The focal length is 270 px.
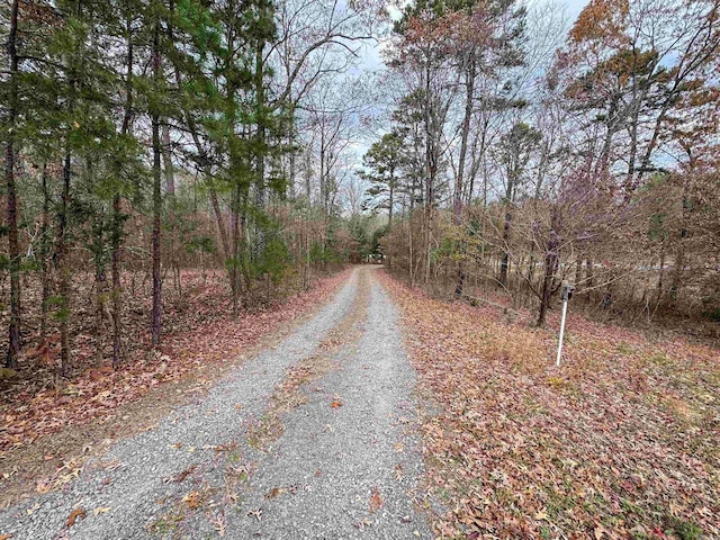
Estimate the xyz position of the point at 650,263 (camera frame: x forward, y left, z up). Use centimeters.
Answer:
(965, -1027, 22)

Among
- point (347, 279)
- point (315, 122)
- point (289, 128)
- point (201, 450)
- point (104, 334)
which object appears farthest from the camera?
point (347, 279)

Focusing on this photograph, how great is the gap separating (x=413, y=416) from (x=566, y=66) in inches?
516

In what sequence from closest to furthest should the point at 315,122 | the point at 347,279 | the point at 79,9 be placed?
the point at 79,9 < the point at 315,122 < the point at 347,279

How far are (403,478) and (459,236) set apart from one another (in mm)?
9260

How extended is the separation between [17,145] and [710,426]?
9.85 metres

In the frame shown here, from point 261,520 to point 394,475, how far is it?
1236 mm

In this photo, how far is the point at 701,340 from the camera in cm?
905

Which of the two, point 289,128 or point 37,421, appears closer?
point 37,421

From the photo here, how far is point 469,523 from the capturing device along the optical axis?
2.23 metres

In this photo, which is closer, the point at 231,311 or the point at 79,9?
the point at 79,9

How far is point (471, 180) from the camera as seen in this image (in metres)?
12.3

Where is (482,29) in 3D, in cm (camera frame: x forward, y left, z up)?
(1000, -447, 879)

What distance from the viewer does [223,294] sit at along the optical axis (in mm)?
10578

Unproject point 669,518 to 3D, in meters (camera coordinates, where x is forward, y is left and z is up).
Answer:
(2.40, -2.72, -2.18)

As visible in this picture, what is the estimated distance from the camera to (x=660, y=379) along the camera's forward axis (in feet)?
16.9

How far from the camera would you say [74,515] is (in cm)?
220

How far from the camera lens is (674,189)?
9258 millimetres

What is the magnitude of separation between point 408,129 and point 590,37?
25.4 feet

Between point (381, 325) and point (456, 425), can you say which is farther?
point (381, 325)

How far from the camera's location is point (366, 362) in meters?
5.29

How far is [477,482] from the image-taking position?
265cm

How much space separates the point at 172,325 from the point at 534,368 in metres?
8.81
